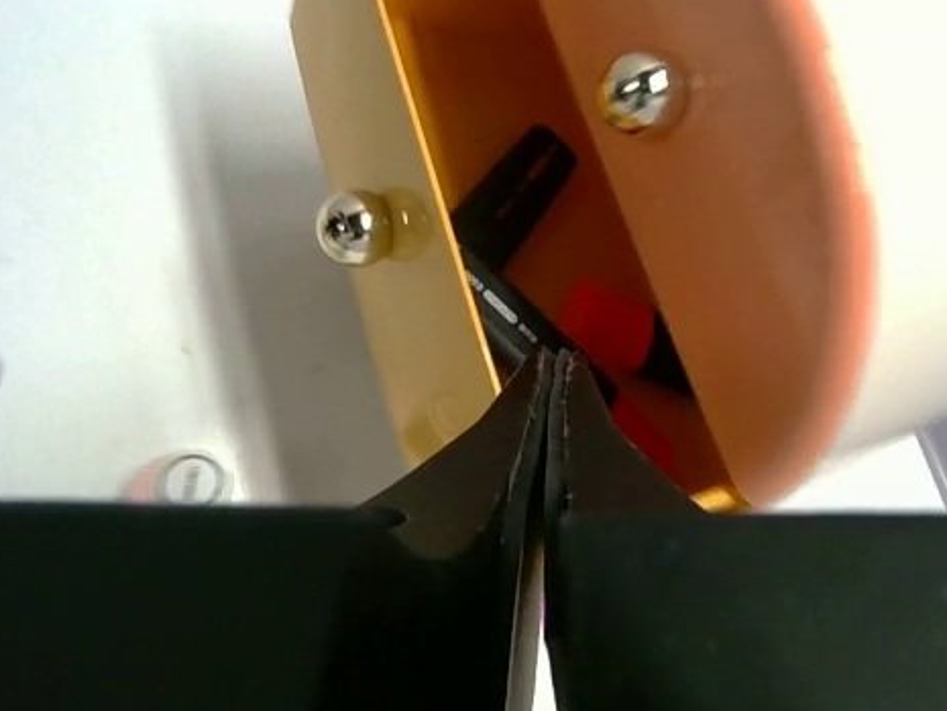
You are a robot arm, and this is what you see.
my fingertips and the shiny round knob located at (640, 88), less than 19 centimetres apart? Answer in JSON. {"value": true}
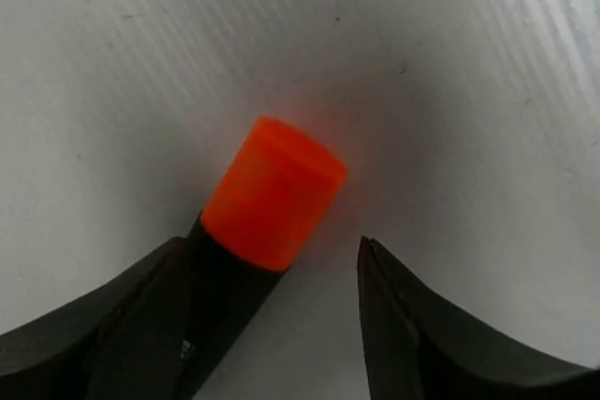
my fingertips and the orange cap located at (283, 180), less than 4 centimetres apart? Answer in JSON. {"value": true}
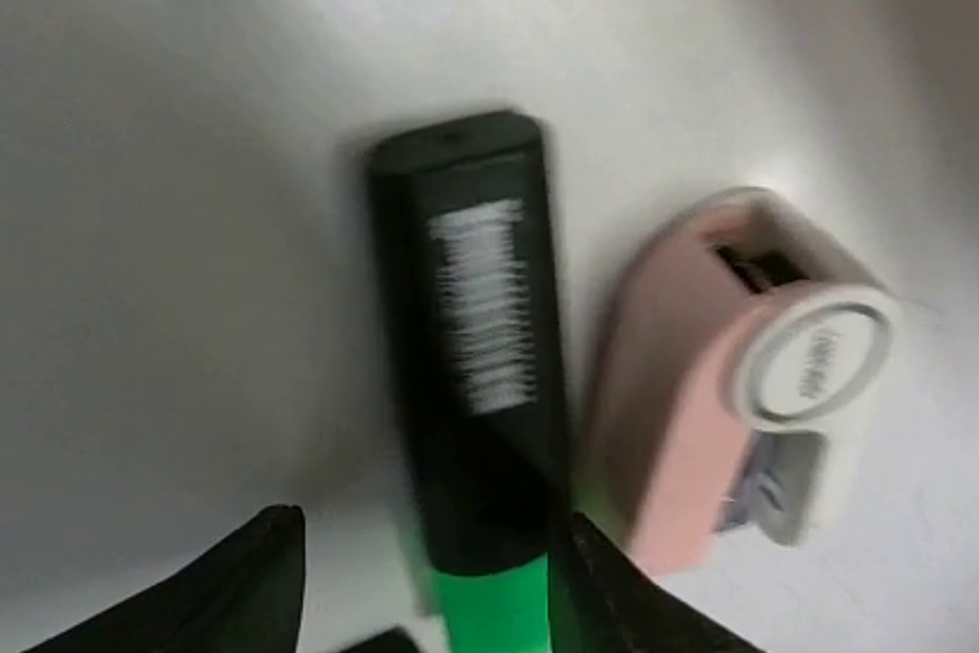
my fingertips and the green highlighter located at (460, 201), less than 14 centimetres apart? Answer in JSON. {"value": true}
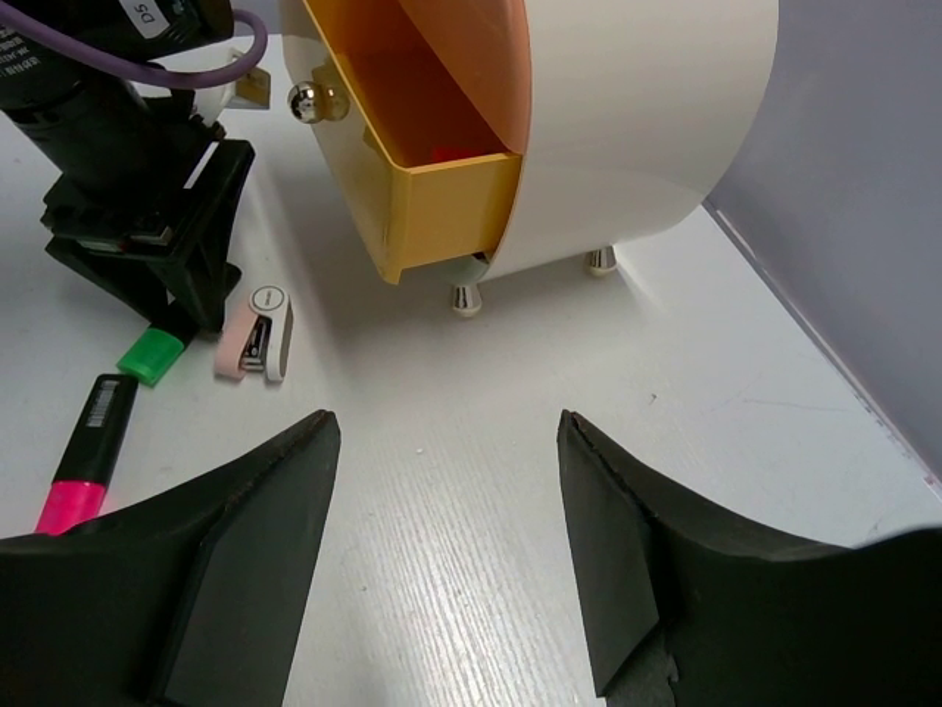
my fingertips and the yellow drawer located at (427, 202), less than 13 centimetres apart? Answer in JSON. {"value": false}
